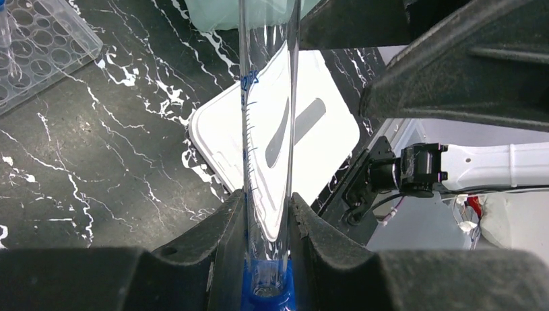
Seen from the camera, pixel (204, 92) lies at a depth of 14.8 inches.
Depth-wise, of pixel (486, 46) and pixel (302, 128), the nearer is pixel (486, 46).
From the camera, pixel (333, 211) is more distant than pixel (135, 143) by 7.7 inches.
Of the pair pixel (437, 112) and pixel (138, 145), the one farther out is pixel (138, 145).
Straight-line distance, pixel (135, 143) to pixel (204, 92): 4.3 inches.
